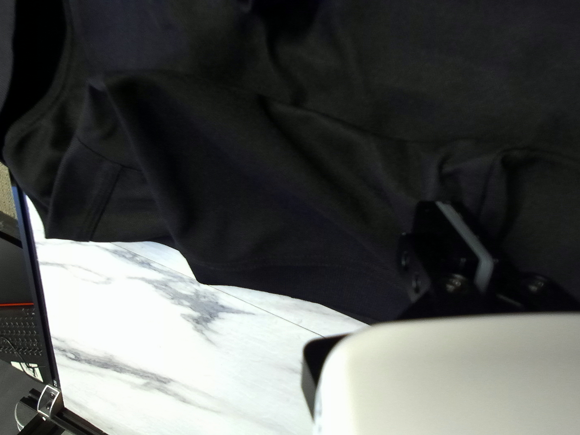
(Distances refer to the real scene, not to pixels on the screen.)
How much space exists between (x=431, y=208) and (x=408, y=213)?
3.7 centimetres

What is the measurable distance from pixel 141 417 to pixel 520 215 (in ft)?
1.256

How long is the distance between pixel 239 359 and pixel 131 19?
0.758ft

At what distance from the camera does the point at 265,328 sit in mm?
284

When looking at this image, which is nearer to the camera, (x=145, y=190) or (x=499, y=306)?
(x=499, y=306)

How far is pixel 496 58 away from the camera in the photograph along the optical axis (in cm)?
16.5

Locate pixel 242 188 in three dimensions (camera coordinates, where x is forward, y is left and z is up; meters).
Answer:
(0.208, 0.024, 0.014)

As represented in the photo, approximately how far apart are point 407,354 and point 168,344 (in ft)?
0.966

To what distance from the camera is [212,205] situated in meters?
0.212

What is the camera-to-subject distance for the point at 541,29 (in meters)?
0.158

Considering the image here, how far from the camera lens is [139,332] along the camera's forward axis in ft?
1.120

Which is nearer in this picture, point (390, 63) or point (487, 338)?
point (487, 338)

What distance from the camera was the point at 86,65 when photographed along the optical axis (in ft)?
0.740

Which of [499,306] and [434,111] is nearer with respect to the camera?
[499,306]

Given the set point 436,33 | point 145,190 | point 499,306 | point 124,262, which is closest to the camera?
point 499,306

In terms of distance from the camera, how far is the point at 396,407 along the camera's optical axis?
0.067 metres

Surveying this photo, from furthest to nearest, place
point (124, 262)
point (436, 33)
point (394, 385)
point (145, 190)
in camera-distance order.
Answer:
point (124, 262), point (145, 190), point (436, 33), point (394, 385)

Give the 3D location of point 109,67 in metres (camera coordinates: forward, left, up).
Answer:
(0.216, 0.094, 0.078)

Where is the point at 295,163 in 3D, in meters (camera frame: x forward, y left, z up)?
(0.189, -0.002, 0.024)

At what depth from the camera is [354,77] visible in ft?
0.599

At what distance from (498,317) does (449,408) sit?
0.025 m

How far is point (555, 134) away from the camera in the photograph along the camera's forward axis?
0.168 metres

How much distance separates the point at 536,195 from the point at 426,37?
77 millimetres
